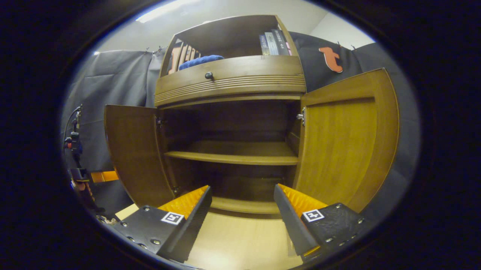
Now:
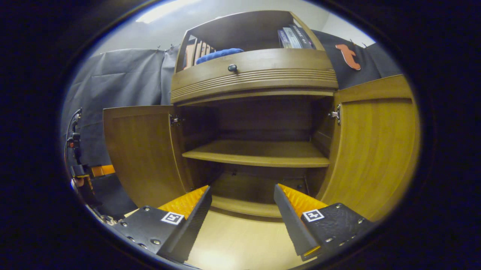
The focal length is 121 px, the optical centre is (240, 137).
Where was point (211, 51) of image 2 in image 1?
[196, 54]
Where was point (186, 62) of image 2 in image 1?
[171, 64]
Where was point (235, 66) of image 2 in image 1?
[211, 74]
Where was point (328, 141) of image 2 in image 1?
[298, 141]
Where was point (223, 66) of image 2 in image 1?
[201, 73]
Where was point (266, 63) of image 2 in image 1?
[240, 70]
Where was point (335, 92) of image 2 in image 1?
[302, 95]
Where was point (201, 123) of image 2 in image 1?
[183, 125]
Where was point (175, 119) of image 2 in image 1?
[158, 121]
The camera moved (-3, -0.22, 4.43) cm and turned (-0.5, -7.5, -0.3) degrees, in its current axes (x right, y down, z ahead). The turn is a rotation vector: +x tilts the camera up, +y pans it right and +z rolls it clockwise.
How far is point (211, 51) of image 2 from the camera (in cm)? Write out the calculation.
Same point in image 1: (196, 54)
Lens distortion: too large to triangulate
Depth by eye ≈ 59.0 cm
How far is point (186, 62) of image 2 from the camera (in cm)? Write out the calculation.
Same point in image 1: (171, 64)
Lens distortion: too large to triangulate
Depth by eye ≈ 61.6 cm
